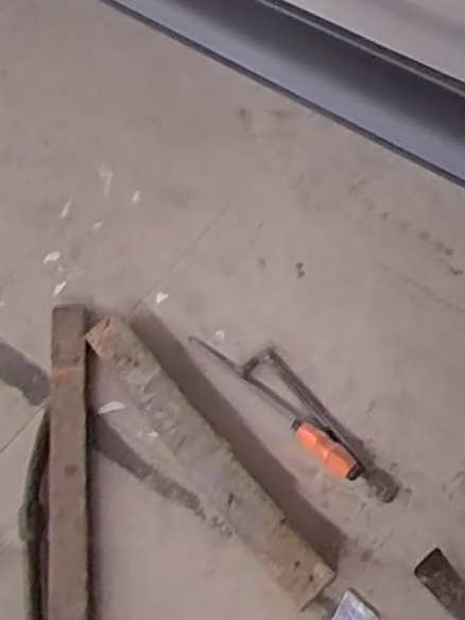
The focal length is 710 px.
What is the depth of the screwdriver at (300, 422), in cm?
91.3
